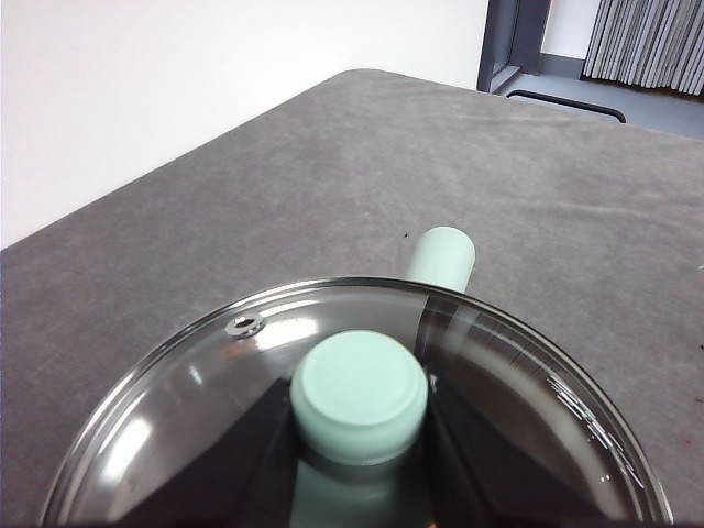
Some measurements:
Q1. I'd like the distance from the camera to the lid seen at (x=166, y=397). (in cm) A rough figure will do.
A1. 15 centimetres

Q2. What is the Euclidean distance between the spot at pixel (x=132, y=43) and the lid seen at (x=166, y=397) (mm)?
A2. 449 millimetres

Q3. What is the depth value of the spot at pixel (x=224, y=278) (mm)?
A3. 413 millimetres

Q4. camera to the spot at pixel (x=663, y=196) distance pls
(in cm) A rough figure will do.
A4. 52 centimetres

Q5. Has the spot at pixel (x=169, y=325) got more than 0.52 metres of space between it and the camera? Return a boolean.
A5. false

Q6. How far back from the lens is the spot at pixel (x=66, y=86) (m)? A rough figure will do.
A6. 0.44 metres

